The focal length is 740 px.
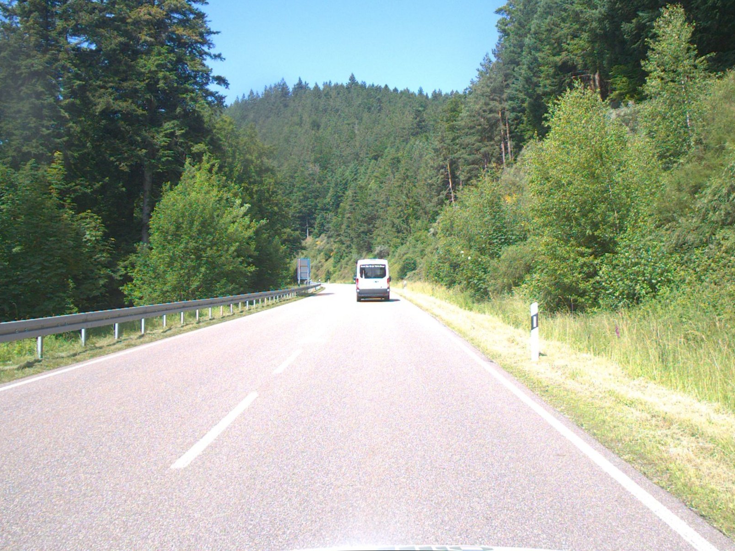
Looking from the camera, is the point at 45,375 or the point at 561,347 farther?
the point at 561,347

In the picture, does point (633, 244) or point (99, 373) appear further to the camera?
point (633, 244)

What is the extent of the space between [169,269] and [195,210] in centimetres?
337

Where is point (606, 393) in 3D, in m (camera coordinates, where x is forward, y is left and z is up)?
(9.80, -3.19, -1.50)

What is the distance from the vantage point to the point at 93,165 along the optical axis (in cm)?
4552

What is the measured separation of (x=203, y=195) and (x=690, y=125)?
27.6 metres

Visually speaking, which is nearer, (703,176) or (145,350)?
(145,350)

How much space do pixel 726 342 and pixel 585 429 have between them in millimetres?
6195

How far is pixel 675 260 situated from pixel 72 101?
4318cm

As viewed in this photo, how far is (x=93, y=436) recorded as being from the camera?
7357mm

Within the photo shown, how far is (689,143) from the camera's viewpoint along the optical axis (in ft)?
73.3

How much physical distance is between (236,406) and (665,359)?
21.9 ft

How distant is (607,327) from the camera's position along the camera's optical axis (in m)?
17.2

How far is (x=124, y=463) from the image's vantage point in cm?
620

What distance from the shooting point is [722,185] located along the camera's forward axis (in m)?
17.5

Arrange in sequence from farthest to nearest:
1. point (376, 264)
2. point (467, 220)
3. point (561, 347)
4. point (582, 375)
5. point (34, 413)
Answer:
point (376, 264), point (467, 220), point (561, 347), point (582, 375), point (34, 413)

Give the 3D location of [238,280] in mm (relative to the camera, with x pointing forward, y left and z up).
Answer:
(45647, 7881, -294)

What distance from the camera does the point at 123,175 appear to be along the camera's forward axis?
52.7 m

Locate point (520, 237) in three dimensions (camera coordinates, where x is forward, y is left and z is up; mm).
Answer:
(37509, -7815, 1834)

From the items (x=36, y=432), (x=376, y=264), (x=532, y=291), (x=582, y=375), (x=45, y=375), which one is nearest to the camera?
(x=36, y=432)

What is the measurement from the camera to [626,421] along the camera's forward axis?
794 cm

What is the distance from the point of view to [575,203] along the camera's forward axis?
19.5 metres

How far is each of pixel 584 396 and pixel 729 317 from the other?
5100mm
